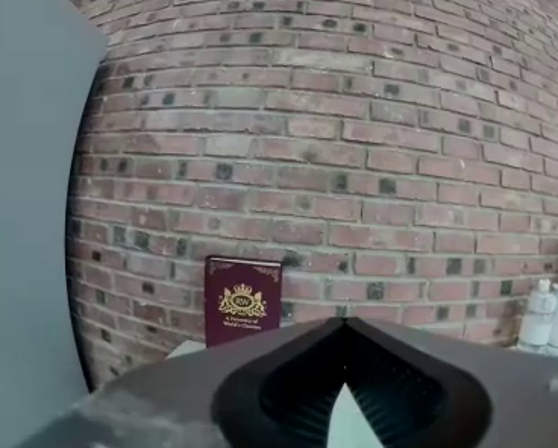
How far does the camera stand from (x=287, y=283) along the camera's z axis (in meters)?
0.49

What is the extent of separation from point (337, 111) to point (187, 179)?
14.53 inches

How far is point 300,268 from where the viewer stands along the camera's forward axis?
482 millimetres

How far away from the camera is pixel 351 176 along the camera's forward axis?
1.488 feet

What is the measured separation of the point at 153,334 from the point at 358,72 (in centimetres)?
80.9

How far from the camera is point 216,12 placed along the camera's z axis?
490 mm

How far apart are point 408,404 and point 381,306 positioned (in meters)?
0.45

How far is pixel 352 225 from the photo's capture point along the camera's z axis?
1.509ft

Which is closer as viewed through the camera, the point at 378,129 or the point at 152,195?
the point at 378,129

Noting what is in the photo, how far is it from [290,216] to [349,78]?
344 millimetres

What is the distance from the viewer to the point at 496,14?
0.33m

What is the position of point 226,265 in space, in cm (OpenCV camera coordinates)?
(-10.2, 8.0, 45.5)

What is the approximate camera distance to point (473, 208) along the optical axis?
404 mm

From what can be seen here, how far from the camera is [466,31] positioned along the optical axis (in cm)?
36.5

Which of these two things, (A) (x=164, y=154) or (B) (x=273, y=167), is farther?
(A) (x=164, y=154)

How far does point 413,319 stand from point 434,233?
206mm

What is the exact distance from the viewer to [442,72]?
394 mm

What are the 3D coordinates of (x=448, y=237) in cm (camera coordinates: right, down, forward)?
(37.3, 3.9, 42.1)

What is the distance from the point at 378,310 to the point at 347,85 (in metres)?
0.51

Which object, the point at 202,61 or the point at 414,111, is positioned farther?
the point at 202,61

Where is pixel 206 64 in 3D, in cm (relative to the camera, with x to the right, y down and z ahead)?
(-19.8, -38.6, 49.8)
